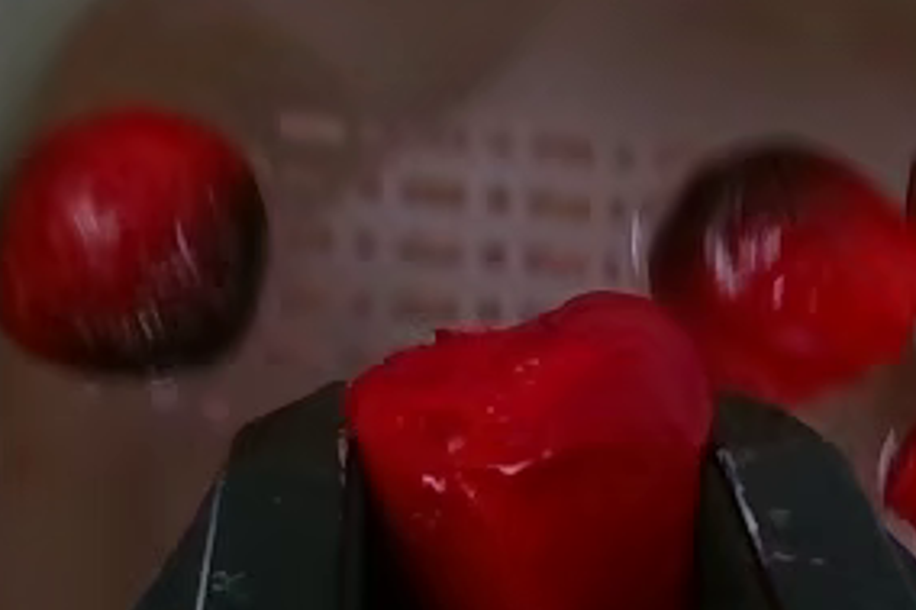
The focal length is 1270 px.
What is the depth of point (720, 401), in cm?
8.2
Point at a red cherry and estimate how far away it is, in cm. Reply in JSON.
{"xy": [788, 266], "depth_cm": 13.0}
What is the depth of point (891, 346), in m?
0.14
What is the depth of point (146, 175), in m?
0.13
